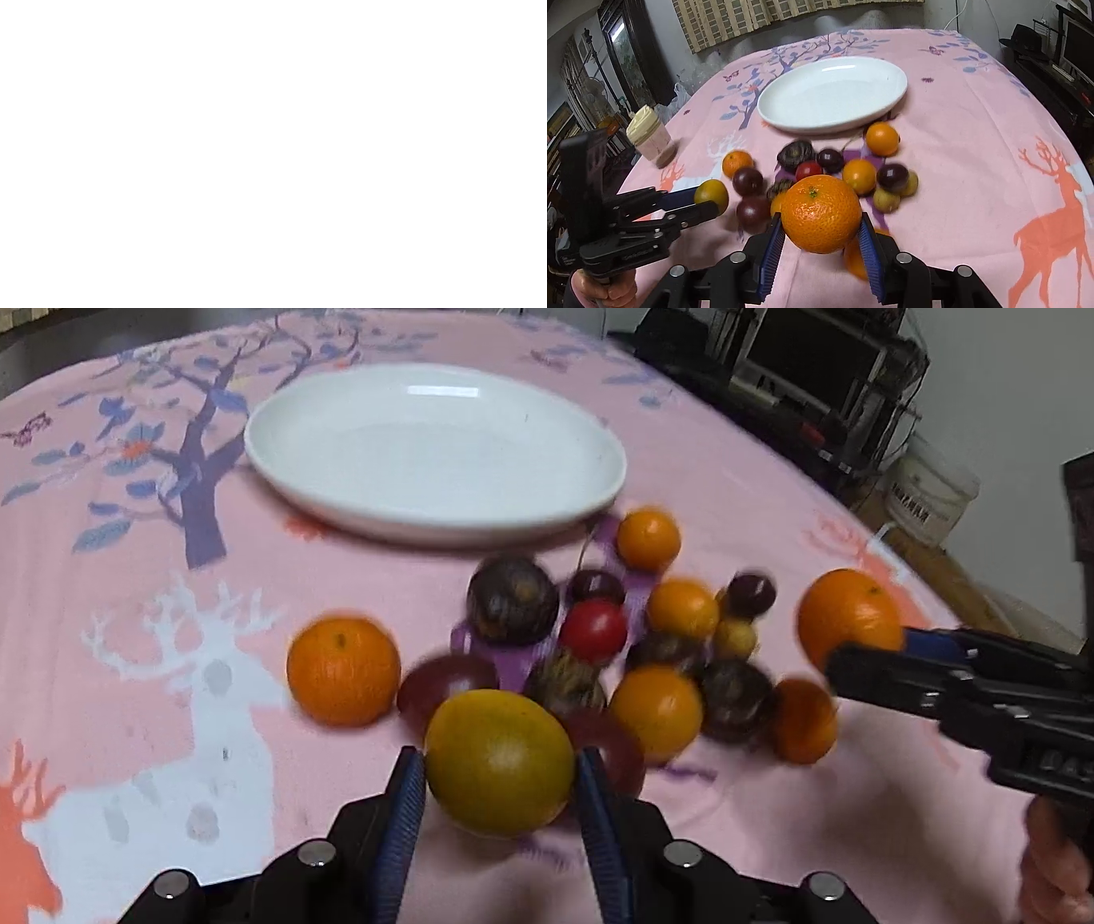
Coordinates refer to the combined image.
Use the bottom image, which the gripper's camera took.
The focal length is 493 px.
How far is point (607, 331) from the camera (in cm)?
121.4
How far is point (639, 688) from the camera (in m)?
0.18
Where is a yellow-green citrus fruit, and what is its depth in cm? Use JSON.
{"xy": [500, 762], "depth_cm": 11.1}
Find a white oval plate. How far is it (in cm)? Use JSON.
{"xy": [436, 450], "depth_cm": 33.4}
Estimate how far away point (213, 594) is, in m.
0.21
